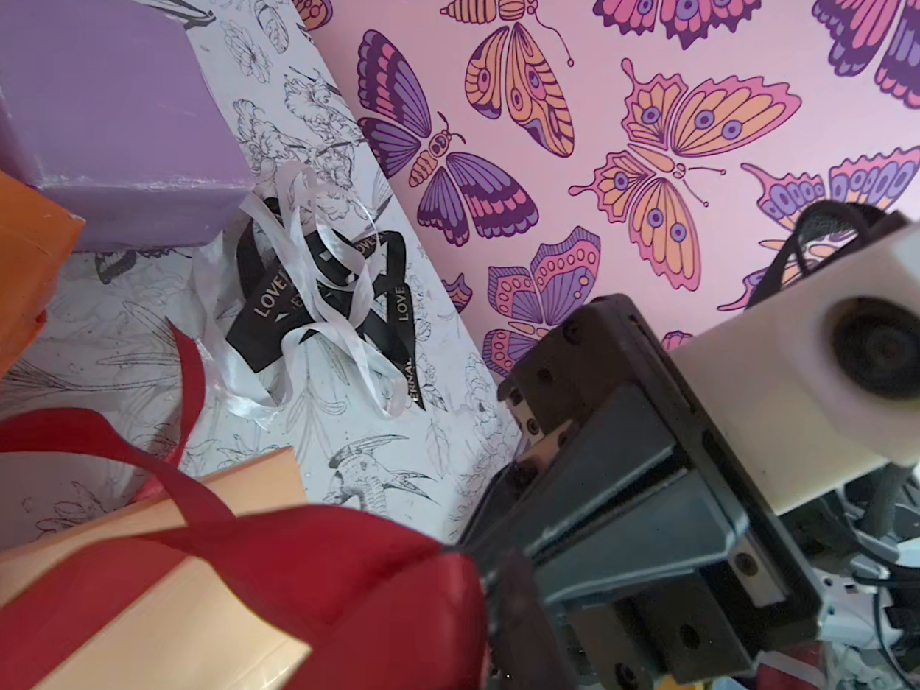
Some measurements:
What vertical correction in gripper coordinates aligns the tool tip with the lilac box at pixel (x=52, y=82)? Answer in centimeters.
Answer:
6.4 cm up.
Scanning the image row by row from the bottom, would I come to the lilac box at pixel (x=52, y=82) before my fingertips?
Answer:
No.
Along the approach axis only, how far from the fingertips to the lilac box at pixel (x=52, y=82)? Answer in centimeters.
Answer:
21.2 cm.
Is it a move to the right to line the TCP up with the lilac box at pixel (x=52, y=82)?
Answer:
No.
